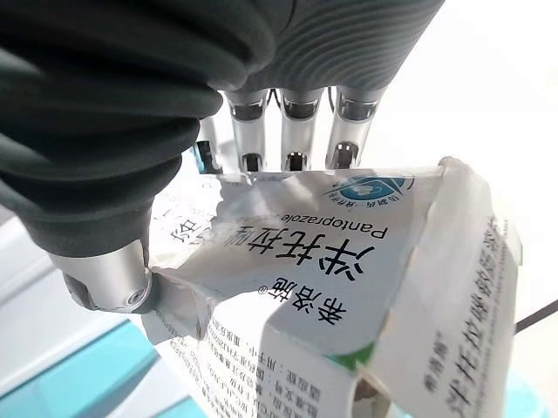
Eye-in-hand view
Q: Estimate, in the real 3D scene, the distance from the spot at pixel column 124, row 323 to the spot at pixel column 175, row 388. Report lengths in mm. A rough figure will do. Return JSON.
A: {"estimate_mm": 73}
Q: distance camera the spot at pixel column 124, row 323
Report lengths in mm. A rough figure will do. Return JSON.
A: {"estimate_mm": 241}
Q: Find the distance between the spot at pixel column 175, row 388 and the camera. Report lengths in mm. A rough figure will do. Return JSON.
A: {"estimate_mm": 232}
